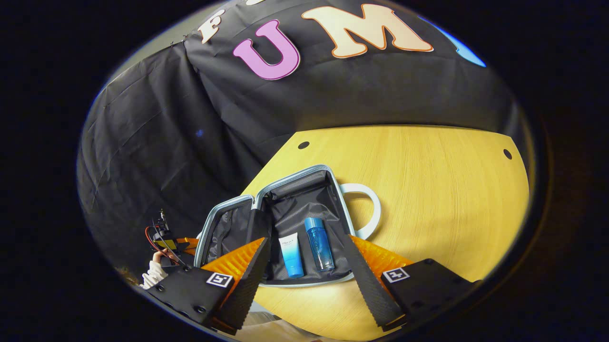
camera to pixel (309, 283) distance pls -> 19.5 centimetres.
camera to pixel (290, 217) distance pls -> 38.6 centimetres.
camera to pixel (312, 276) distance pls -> 24.5 centimetres.
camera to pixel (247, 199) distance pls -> 43.9 centimetres.
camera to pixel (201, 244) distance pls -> 33.5 centimetres.
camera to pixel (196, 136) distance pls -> 78.5 centimetres.
